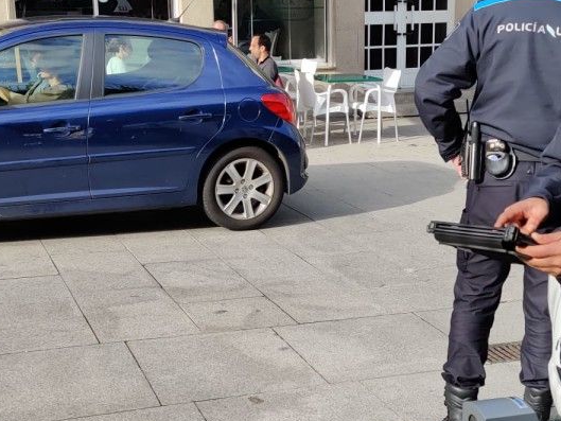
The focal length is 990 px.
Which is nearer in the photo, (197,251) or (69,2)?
(197,251)

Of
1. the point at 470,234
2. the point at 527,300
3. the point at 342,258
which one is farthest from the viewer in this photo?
the point at 342,258

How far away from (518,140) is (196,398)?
6.12 feet

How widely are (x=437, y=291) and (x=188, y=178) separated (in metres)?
2.25

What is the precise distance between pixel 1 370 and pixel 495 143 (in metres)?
2.63

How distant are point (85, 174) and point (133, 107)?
1.94ft

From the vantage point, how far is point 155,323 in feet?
18.2

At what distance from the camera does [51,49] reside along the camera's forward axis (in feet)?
23.8

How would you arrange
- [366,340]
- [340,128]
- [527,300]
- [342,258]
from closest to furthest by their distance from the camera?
[527,300] → [366,340] → [342,258] → [340,128]

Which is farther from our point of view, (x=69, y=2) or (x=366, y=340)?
(x=69, y=2)

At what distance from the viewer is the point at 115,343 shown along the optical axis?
5.23 meters

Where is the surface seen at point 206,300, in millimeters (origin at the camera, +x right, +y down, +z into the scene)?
(-446, 546, 5992)

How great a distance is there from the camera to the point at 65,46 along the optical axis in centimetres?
727

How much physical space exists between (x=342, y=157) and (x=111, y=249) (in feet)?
14.9

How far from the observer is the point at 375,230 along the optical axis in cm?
789

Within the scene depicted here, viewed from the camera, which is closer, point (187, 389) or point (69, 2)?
point (187, 389)

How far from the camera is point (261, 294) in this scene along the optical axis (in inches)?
242

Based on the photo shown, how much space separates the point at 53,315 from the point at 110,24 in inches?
103

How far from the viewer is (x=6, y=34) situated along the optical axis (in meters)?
7.17

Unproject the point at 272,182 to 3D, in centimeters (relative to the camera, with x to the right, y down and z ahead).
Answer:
(-6, -21, 779)

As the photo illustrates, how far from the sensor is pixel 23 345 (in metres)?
5.21

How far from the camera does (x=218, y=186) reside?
7.65 metres

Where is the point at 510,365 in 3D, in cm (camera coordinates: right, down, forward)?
(118, 79, 499)
